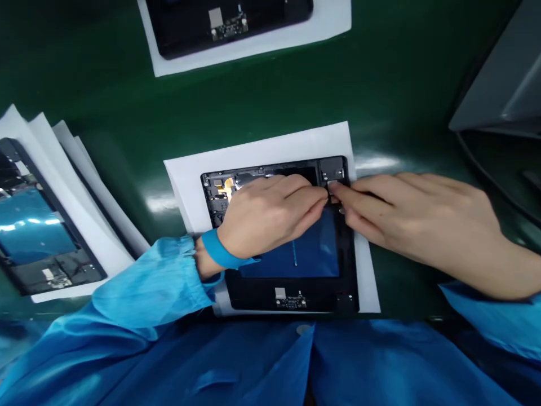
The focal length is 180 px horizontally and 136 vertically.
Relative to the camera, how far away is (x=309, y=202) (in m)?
0.15

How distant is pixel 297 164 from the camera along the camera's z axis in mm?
199

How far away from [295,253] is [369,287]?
0.10 m

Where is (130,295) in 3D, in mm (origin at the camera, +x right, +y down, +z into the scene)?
(-136, 119, 162)

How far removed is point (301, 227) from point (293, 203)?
4.4 centimetres

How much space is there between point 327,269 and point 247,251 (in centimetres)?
11.0

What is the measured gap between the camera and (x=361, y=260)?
21.0 centimetres

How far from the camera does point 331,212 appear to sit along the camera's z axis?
0.21 metres

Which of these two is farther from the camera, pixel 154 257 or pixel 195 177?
pixel 195 177

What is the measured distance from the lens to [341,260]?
0.22 m

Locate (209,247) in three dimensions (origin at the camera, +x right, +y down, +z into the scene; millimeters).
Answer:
(-62, 59, 178)

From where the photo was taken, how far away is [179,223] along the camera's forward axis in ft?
0.76

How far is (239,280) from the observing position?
23.2 centimetres

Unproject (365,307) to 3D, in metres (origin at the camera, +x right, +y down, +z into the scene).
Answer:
(0.110, 0.163, 0.221)

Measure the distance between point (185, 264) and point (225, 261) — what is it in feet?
0.13

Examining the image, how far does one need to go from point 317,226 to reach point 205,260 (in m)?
0.13

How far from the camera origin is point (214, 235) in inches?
7.27

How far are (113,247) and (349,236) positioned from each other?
0.28 meters

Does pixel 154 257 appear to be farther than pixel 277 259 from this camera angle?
No

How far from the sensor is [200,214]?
215 millimetres

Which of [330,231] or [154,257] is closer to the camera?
[154,257]
